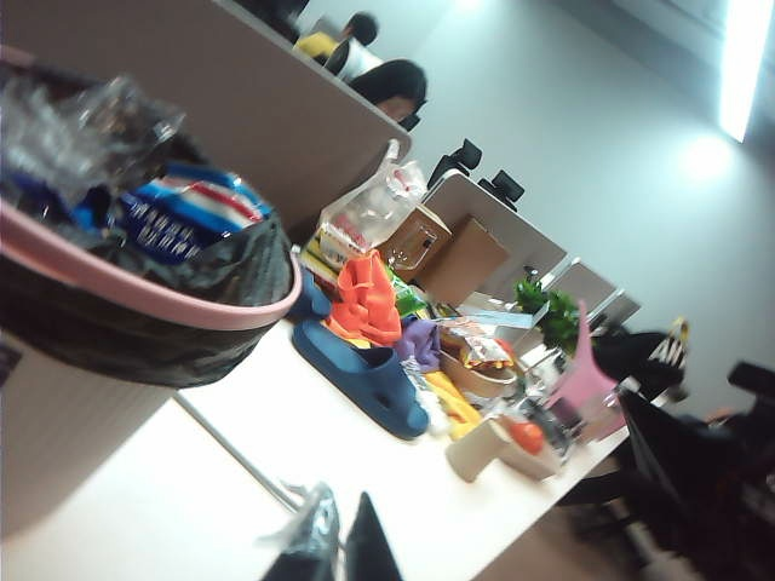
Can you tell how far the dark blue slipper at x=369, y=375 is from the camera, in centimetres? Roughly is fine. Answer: Roughly 87 centimetres from the viewpoint.
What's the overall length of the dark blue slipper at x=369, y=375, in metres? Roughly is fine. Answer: It measures roughly 0.26 metres.
